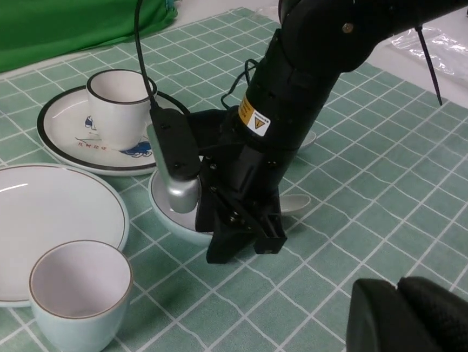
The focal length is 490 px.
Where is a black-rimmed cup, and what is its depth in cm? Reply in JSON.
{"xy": [119, 112], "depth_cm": 52.7}
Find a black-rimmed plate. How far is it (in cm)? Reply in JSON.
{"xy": [65, 130], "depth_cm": 59.7}
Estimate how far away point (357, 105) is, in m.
0.75
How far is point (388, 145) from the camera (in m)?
0.67
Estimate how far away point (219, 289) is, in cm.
45.3
